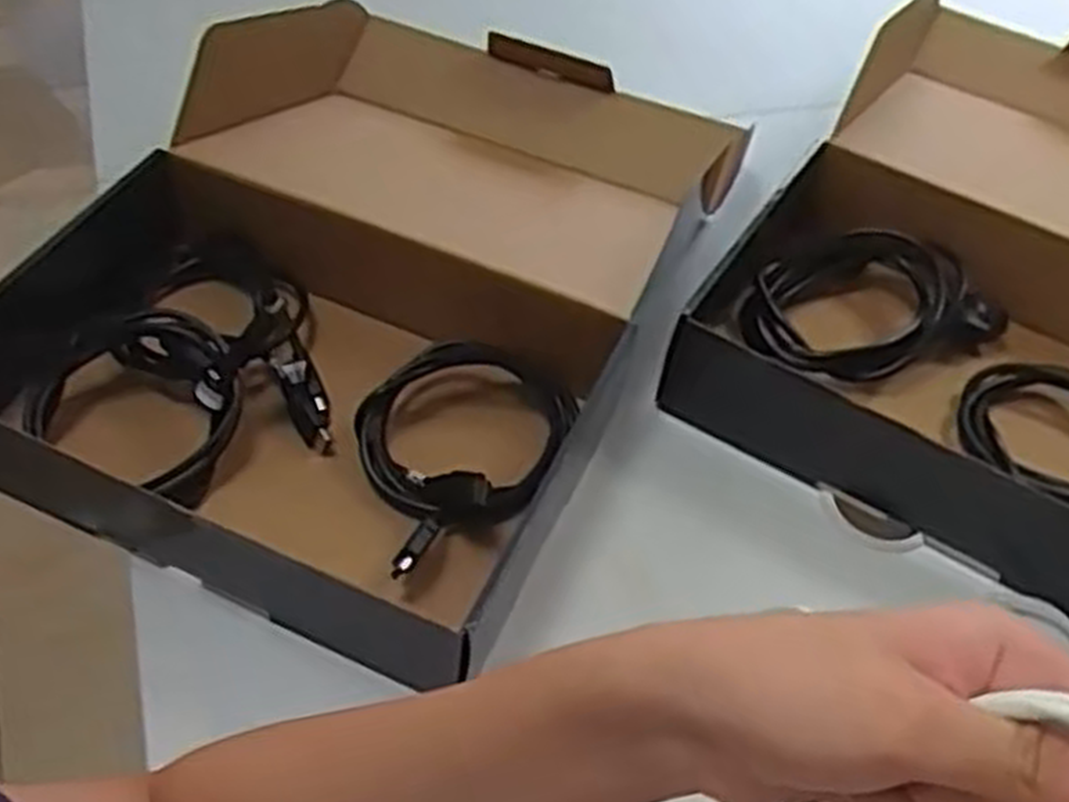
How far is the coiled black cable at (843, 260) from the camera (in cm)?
74.6
